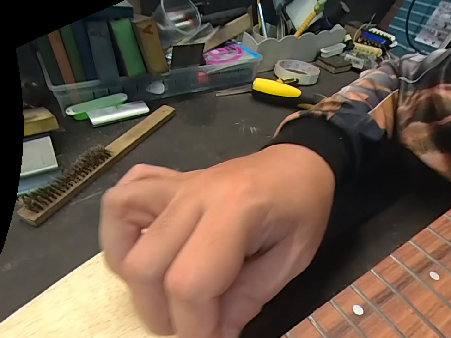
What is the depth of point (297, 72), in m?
0.552
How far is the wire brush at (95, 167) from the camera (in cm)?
33.2
